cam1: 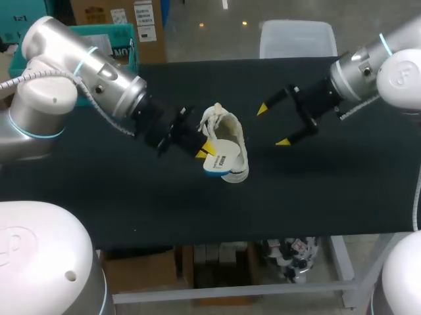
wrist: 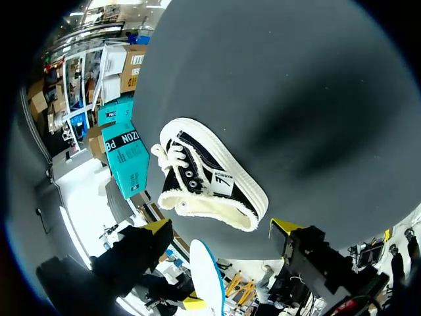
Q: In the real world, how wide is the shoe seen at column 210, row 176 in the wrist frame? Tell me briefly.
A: That'd be about 5.5 inches.
